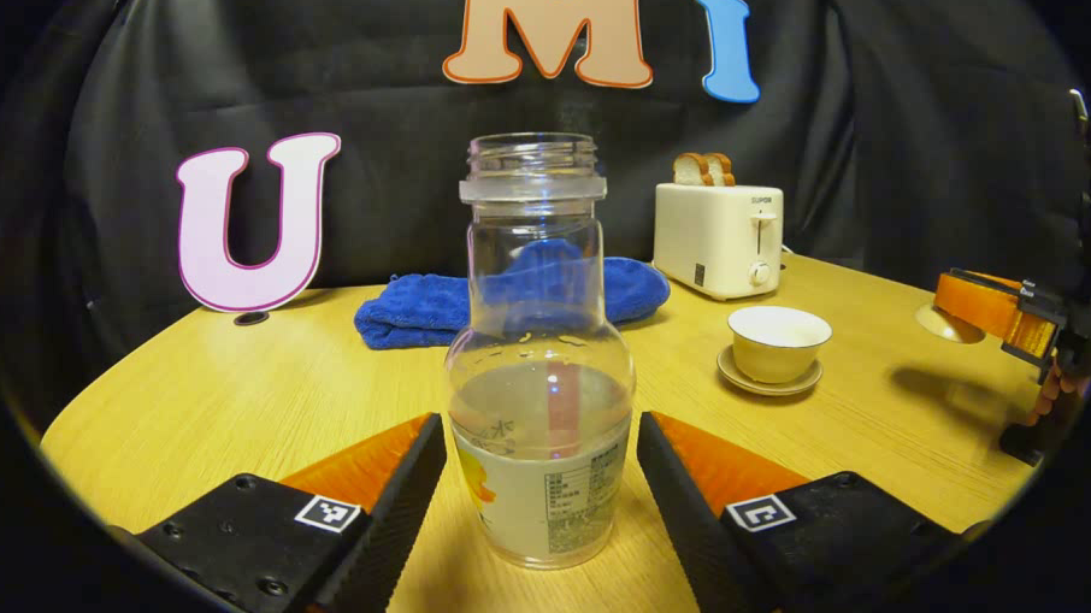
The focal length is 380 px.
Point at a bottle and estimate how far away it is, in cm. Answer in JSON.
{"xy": [541, 369], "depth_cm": 9.6}
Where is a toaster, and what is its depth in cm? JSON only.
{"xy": [718, 220], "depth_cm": 46.1}
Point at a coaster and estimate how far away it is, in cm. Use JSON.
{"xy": [777, 389], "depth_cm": 21.9}
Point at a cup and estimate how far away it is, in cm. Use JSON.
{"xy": [782, 335], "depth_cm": 25.6}
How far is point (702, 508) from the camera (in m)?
0.074
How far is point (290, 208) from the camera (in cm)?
48.3
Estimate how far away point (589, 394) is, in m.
0.097
